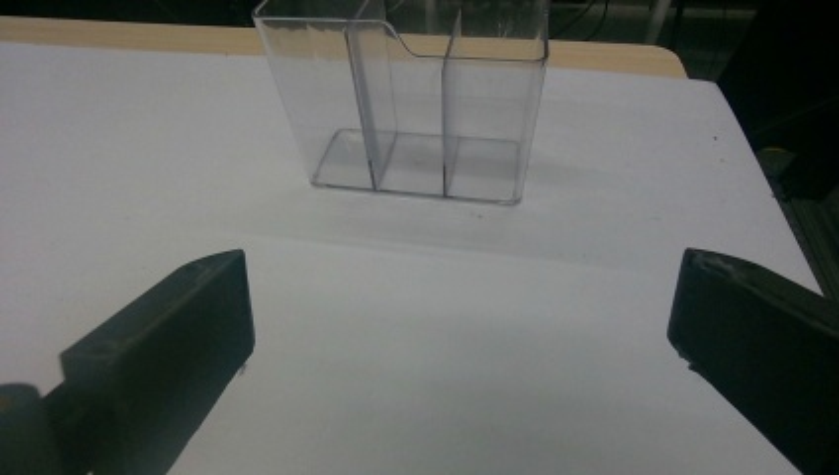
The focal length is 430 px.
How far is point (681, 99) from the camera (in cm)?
29.8
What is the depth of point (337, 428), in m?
0.168
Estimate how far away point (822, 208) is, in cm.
98.3
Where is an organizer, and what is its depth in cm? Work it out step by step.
Pixel: (412, 101)
Endpoints: (283, 101), (539, 101)
Size in pixels = 539 - 283 = 256 px
Actual size ≈ 12.4 cm
Distance from the camera = focal length × actual size / size in pixels = 430 × 12.4 / 256 = 20.8 cm
